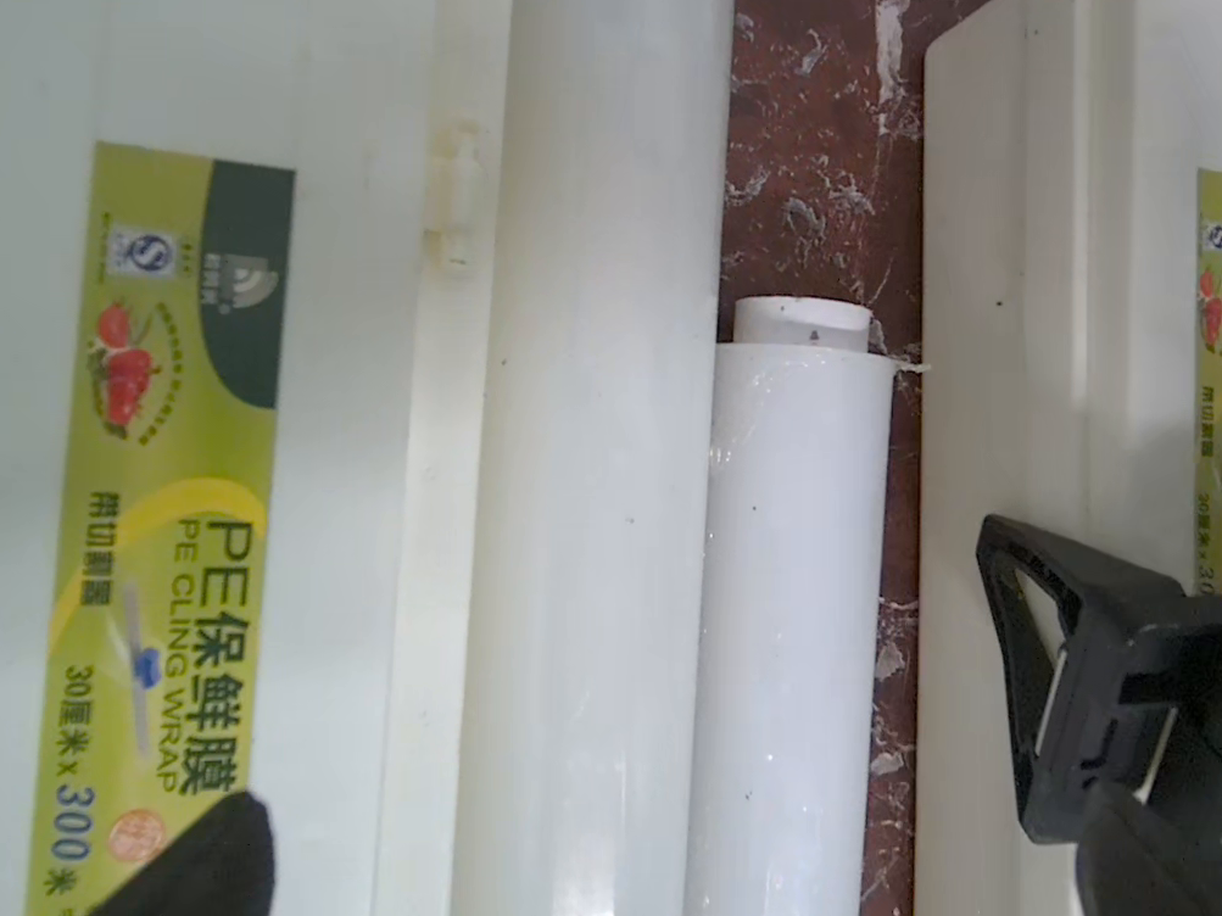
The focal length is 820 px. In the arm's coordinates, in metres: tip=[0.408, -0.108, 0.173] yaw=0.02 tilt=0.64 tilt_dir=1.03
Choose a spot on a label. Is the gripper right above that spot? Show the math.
Label: pixel (190, 223)
Spot straight below the gripper: (513, 627)
Error right in the picture ≈ -0.062 m
Error up in the picture ≈ 0.075 m
Picture right, in the arm's axes = (cos(yaw), sin(yaw)) = (cos(0.02), sin(0.02)) = (1.000, 0.020)
Picture up, in the arm's axes = (-sin(yaw), cos(yaw)) = (-0.020, 1.000)
Move = error right × picture right + error up × picture up = -0.062 × (1.000, 0.020) + 0.075 × (-0.020, 1.000) = (-0.064, 0.074) m
Target = tip + move = (0.408, -0.108) + (-0.064, 0.074) = (0.344, -0.034) m
Length of the move = √((-0.064)² + 0.074²) = 0.098 m
Lined up (within 0.02 m)? 0.098 ≥ 0.02, so no
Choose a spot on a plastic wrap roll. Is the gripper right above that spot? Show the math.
Plastic wrap roll: pixel (572, 816)
Spot straight below the gripper: (513, 627)
Error right in the picture ≈ 0.013 m
Error up in the picture ≈ -0.041 m
Picture right, in the arm's axes = (cos(yaw), sin(yaw)) = (cos(0.02), sin(0.02)) = (1.000, 0.020)
Picture up, in the arm's axes = (-sin(yaw), cos(yaw)) = (-0.020, 1.000)
Move = error right × picture right + error up × picture up = 0.013 × (1.000, 0.020) + (-0.041) × (-0.020, 1.000) = (0.014, -0.041) m
Target = tip + move = (0.408, -0.108) + (0.014, -0.041) = (0.422, -0.149) m
Length of the move = √(0.014² + (-0.041)²) = 0.043 m
Lined up (within 0.02 m)? 0.043 ≥ 0.02, so no
